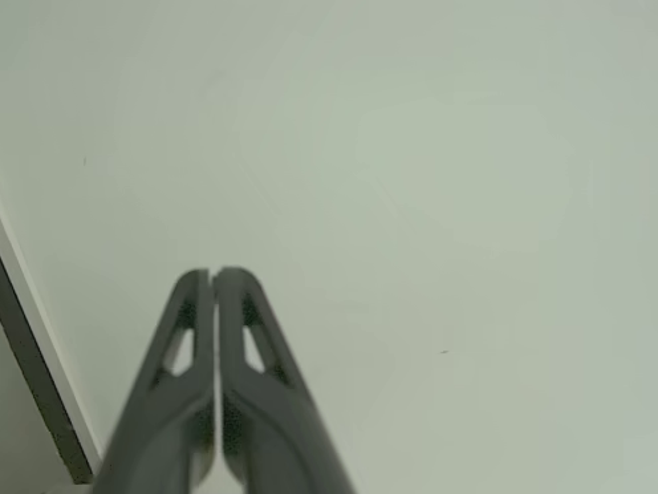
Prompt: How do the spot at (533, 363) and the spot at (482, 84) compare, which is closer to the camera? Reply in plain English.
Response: Between the spot at (533, 363) and the spot at (482, 84), the lens is nearest to the spot at (482, 84).

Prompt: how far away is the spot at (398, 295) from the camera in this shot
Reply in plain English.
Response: The depth of the spot at (398, 295) is 837 mm.

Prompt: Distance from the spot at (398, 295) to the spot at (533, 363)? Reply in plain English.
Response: The segment joining the spot at (533, 363) and the spot at (398, 295) has a length of 204 mm.

